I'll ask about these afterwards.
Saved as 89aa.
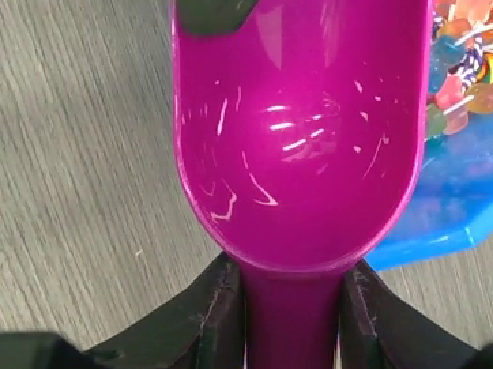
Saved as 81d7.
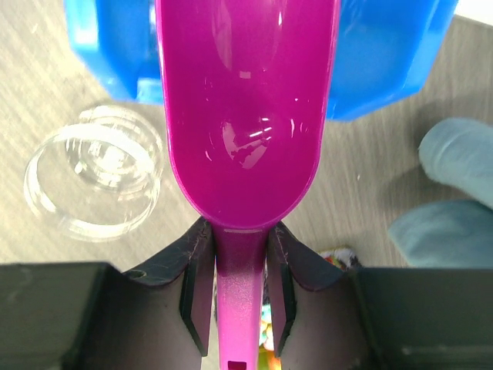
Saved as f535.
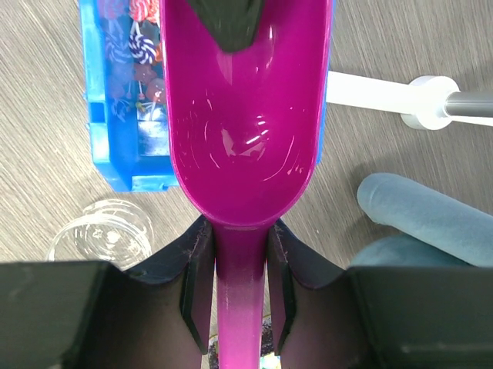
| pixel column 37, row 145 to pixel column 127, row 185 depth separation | 0.04 metres |
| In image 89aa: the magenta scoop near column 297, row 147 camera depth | 0.13 metres |
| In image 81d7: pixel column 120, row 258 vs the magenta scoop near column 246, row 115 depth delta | 0.20 metres |
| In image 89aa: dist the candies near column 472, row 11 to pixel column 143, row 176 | 0.23 metres |
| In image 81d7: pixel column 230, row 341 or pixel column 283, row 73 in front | pixel column 283, row 73 |
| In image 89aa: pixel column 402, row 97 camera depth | 0.12 metres |
